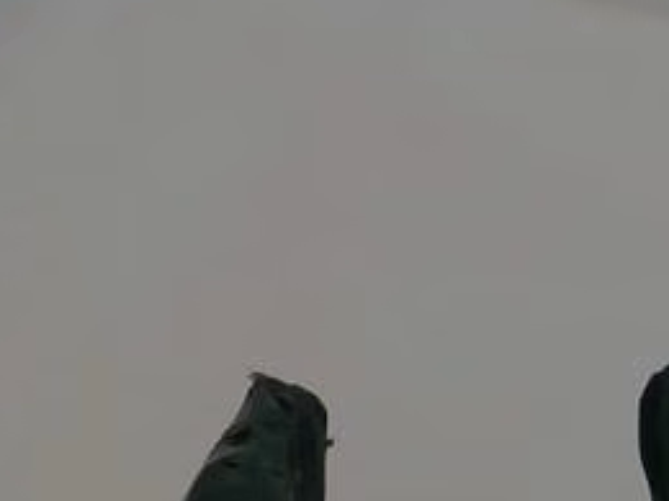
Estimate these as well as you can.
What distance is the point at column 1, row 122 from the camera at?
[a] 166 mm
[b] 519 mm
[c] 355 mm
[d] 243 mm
[b]
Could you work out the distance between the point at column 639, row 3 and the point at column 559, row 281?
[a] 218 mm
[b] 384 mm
[a]
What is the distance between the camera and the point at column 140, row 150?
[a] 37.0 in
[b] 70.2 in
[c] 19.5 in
[c]
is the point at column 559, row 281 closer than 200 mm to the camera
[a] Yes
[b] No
[b]
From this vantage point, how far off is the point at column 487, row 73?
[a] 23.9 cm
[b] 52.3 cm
[b]
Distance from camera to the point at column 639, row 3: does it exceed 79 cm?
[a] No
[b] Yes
[a]
